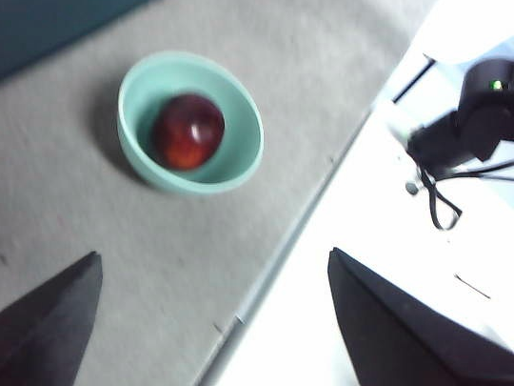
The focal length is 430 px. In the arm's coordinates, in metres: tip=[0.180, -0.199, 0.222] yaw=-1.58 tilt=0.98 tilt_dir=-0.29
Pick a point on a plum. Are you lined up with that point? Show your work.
Plum: at (187, 131)
Going straight down, the gripper lands at: (101, 360)
Offset right in the picture ≈ 0.035 m
Offset up in the picture ≈ 0.155 m
Picture right, in the arm's axes = (cos(yaw), sin(yaw)) = (cos(-1.58), sin(-1.58)) = (-0.009, -1.000)
Picture up, in the arm's axes = (-sin(yaw), cos(yaw)) = (1.000, -0.009)
Move = offset right × picture right + offset up × picture up = 0.035 × (-0.009, -1.000) + 0.155 × (1.000, -0.009) = (0.155, -0.036) m
Goal = tip + move = (0.180, -0.199) + (0.155, -0.036) = (0.335, -0.235) m
Length of the move = √(0.155² + (-0.036)²) = 0.159 m
Lined up (within 0.02 m)? 0.159 ≥ 0.02, so no
